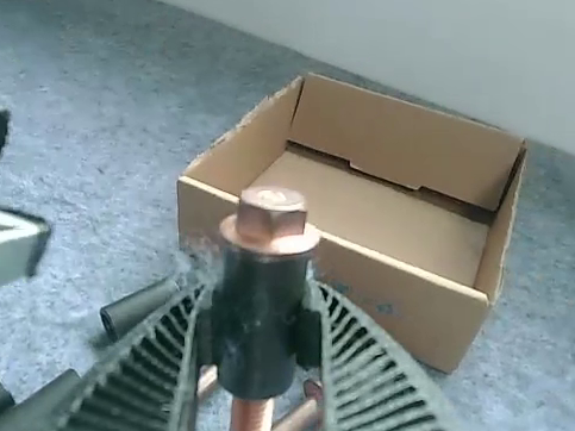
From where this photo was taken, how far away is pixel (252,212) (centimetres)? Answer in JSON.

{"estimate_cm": 10.3}

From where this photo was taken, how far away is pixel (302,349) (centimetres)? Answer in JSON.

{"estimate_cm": 11.3}

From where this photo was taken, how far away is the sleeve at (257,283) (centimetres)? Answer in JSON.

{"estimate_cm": 10.5}

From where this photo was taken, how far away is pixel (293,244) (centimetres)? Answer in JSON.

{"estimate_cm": 10.4}

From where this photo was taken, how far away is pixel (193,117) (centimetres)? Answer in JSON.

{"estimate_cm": 40.7}

